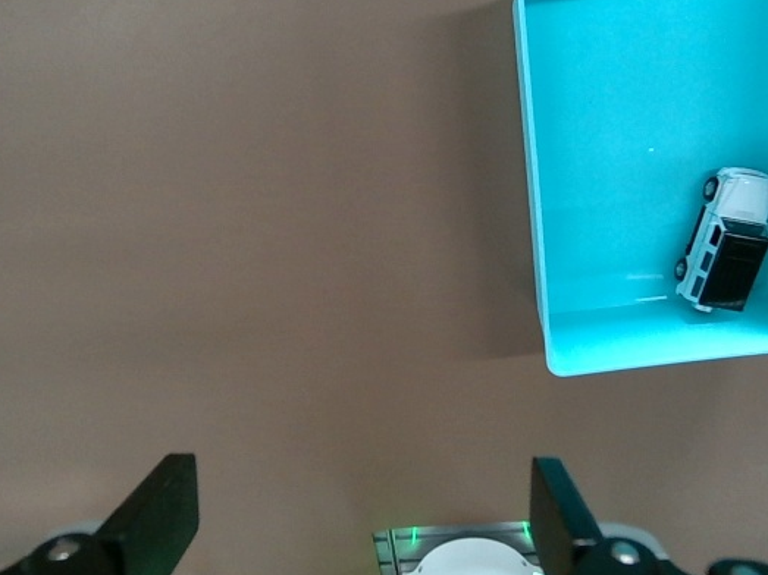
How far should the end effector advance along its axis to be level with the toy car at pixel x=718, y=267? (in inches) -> About 13.0 inches
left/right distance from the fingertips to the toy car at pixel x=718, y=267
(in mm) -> Right 286 millimeters
